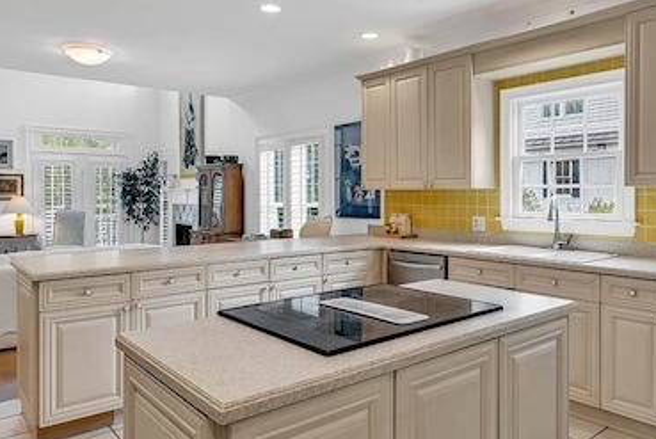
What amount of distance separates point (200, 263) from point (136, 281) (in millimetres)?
376

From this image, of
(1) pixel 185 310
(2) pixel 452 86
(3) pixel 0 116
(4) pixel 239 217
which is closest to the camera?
(1) pixel 185 310

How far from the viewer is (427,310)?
1.88m

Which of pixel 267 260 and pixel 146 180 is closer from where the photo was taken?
pixel 267 260

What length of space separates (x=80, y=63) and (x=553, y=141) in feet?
13.3

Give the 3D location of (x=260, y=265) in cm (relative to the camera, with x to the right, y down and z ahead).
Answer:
(-44, 30, 372)

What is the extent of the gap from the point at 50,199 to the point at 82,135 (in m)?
1.20

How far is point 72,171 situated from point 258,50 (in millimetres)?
5917

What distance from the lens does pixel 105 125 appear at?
9.85 meters

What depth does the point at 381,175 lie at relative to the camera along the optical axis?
4.68 m

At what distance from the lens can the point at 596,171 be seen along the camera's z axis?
11.8ft

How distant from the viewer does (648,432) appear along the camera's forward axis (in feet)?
9.30

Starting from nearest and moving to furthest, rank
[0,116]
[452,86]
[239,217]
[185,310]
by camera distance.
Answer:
[185,310] → [452,86] → [239,217] → [0,116]

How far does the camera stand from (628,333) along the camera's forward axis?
2.82 metres

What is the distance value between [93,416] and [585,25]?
12.1ft

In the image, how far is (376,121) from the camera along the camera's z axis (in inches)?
186

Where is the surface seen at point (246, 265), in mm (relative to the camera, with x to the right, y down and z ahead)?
(-525, 297, 3647)

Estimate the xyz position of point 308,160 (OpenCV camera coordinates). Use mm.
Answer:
(-203, -657, 6066)

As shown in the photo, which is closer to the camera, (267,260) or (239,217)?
(267,260)

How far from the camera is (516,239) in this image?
4.02 meters

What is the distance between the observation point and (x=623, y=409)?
2864 mm

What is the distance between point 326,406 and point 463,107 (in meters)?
3.12
